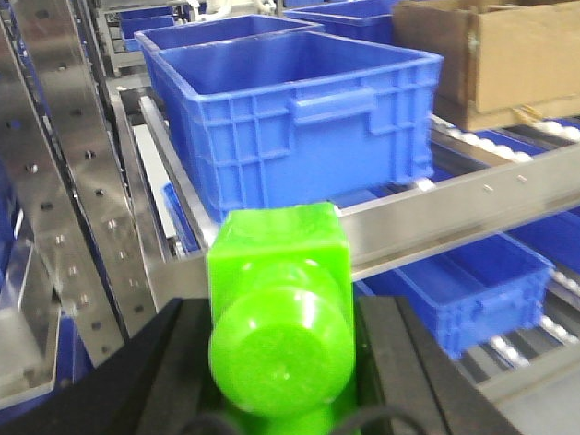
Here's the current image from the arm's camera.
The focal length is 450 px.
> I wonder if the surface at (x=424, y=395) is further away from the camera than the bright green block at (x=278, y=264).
No.
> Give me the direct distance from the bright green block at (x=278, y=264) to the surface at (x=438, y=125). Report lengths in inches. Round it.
32 in.
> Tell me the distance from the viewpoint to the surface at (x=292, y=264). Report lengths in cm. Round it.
10 cm.
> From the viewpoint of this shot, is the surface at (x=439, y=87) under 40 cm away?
No.
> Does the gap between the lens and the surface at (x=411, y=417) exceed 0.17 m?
No.
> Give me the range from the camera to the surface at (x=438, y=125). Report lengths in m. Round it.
0.84 m.
